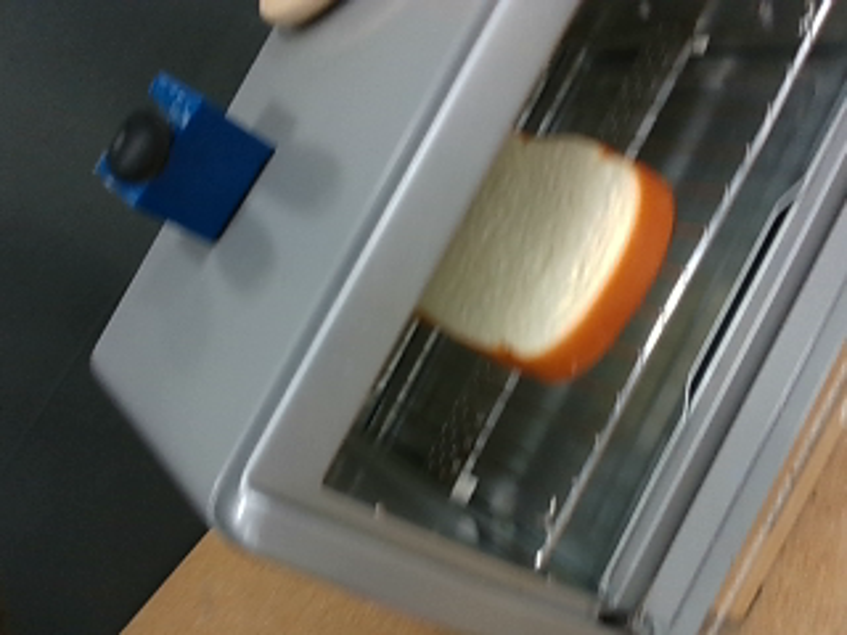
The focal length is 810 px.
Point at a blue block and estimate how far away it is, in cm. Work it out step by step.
Location: (215, 160)
Edge pixels: (148, 214), (219, 111)
Apparent span = √((219 − 148)² + (214 − 111)²) = 125 px
Real span ≈ 4.8 cm
Depth = focal length × real span ÷ apparent span = 810 × 4.8 ÷ 125 = 31.1 cm
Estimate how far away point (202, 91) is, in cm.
54.8
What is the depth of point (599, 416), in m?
0.385
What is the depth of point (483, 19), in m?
0.264
